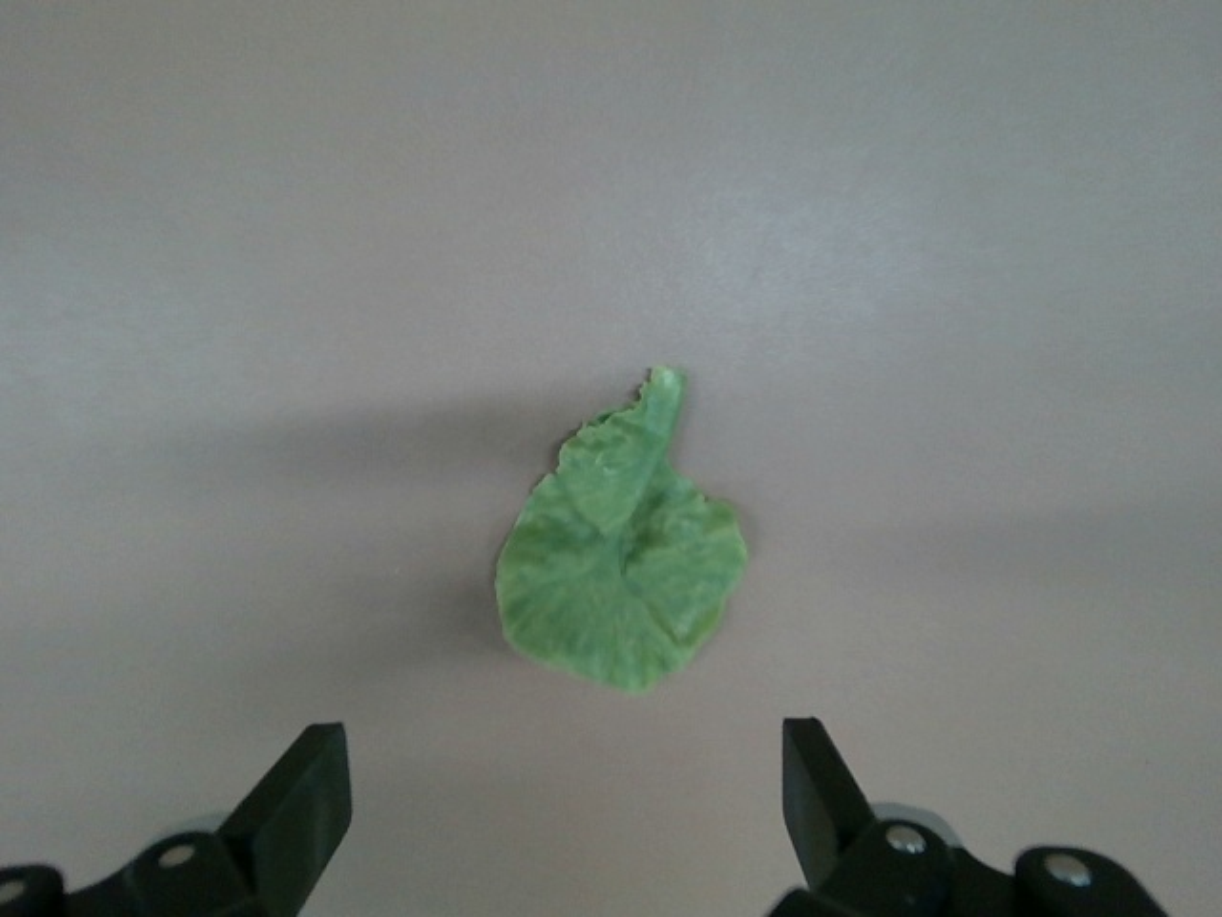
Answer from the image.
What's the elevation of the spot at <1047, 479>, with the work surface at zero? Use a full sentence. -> The spot at <1047, 479> is 0 cm above the work surface.
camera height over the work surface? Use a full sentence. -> The lens's height over the work surface is 35 cm.
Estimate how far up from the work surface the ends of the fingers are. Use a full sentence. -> The tool tip's height over the work surface is 20 cm.
